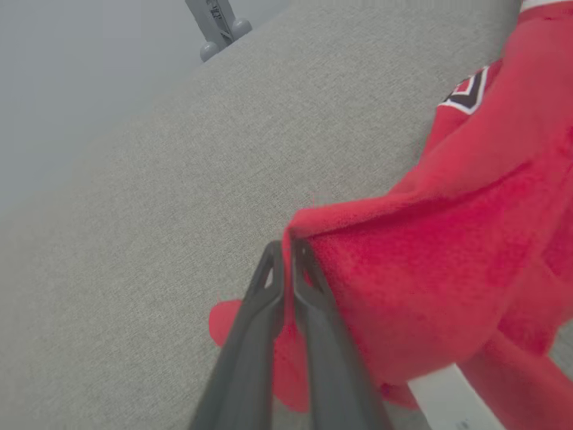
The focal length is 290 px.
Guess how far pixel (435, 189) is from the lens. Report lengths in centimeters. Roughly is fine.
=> 9
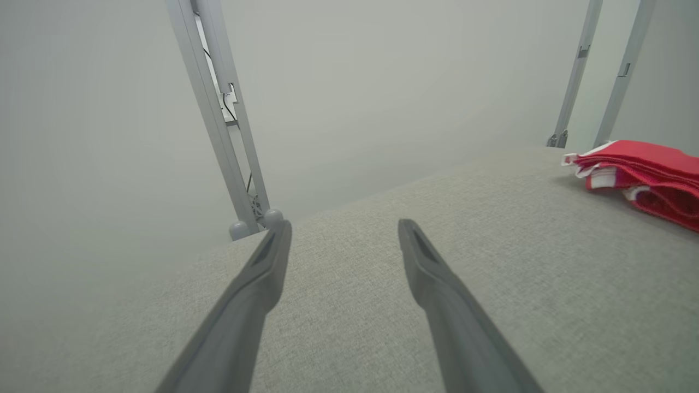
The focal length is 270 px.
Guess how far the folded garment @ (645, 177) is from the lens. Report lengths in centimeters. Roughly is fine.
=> 24
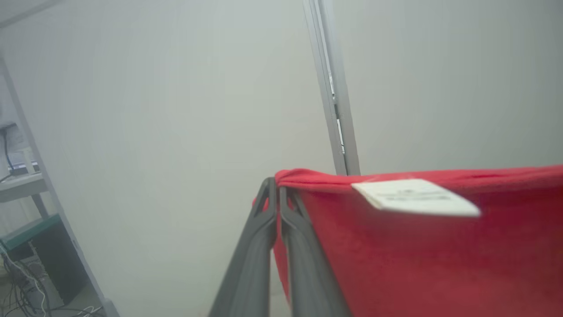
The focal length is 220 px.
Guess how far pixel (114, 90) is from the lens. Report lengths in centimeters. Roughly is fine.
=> 62
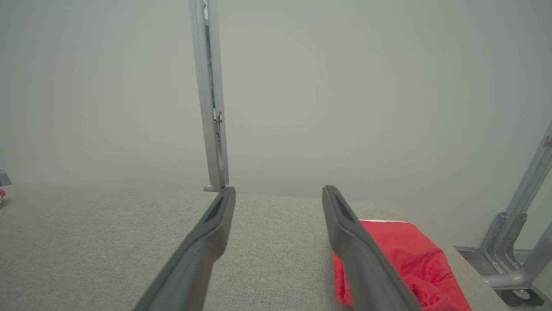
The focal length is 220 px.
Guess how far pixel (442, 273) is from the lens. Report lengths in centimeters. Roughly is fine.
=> 25
